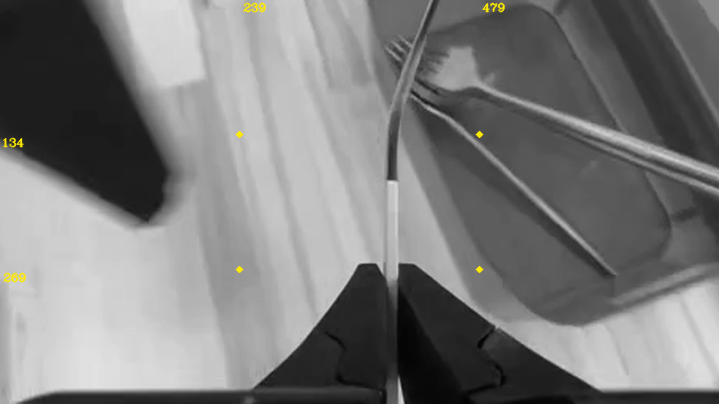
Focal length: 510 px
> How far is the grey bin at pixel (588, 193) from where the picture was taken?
289 mm
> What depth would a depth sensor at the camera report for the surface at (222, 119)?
300 mm
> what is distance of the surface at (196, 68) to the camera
310 mm
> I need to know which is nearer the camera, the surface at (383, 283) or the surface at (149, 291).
the surface at (383, 283)
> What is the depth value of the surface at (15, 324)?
264 mm
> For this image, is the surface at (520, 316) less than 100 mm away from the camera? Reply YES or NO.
NO
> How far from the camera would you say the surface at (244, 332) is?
265 mm
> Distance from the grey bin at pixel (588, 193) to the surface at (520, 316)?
80 mm
